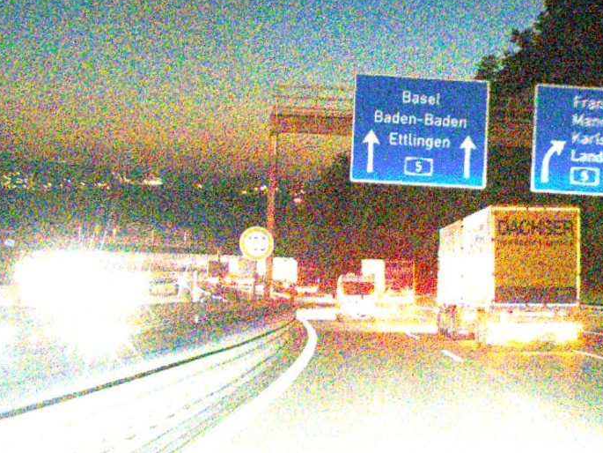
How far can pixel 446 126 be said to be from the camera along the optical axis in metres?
55.1

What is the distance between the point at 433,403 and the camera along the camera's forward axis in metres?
20.6

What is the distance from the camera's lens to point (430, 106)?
5510 centimetres

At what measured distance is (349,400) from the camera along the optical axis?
21.5 meters

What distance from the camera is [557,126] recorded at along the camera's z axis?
55.1 m

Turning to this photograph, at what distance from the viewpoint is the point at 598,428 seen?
16455 mm

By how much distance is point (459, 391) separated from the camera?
76.4 ft

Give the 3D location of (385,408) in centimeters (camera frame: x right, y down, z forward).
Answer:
(117, 242, 1974)

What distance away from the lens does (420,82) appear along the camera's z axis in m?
55.2

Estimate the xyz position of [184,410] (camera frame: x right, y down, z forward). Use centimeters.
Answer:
(-154, 232, 1905)

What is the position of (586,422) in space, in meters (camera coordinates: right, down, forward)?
(3.53, 2.31, 17.29)

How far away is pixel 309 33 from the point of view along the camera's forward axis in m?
54.9
